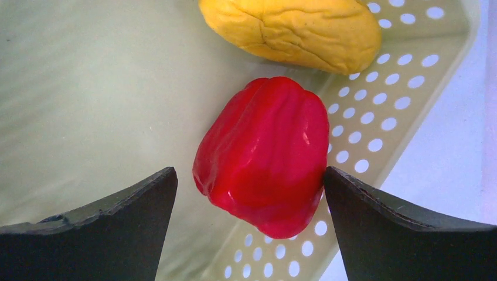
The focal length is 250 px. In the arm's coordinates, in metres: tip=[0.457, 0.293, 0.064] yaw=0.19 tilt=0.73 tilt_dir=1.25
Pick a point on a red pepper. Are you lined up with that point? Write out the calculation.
Red pepper: at (264, 158)
Spot straight below the gripper: (249, 170)
Error right in the picture ≈ 0.000 m
Error up in the picture ≈ 0.014 m
Picture right, in the arm's axes = (cos(yaw), sin(yaw)) = (cos(0.19), sin(0.19)) = (0.982, 0.189)
Picture up, in the arm's axes = (-sin(yaw), cos(yaw)) = (-0.189, 0.982)
Move = error right × picture right + error up × picture up = 0.000 × (0.982, 0.189) + 0.014 × (-0.189, 0.982) = (-0.003, 0.014) m
Target = tip + move = (0.457, 0.293) + (-0.003, 0.014) = (0.454, 0.307) m
Distance to move = √((-0.003)² + 0.014²) = 0.014 m
Lined up (within 0.02 m)? 0.014 < 0.02, so yes
